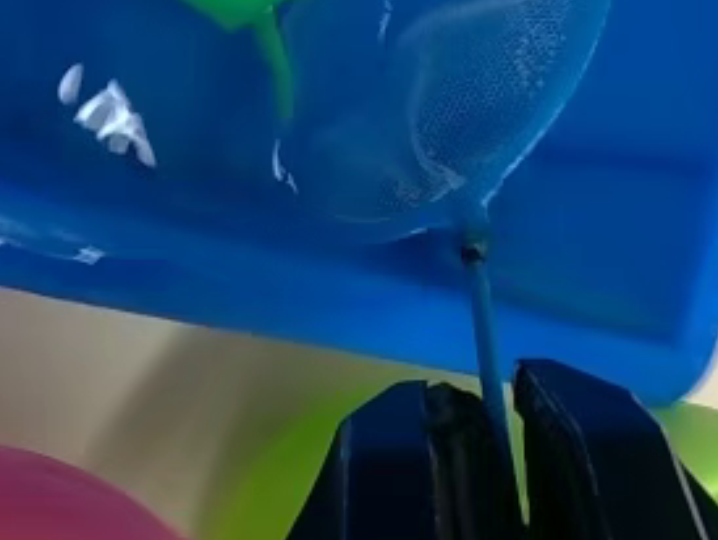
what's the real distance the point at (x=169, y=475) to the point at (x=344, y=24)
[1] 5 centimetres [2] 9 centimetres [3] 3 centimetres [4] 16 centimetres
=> [2] 9 centimetres
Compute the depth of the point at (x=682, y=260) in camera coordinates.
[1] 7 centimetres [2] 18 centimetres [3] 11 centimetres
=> [2] 18 centimetres
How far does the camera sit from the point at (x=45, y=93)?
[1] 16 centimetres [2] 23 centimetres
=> [1] 16 centimetres
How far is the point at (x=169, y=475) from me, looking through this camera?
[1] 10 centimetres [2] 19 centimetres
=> [2] 19 centimetres
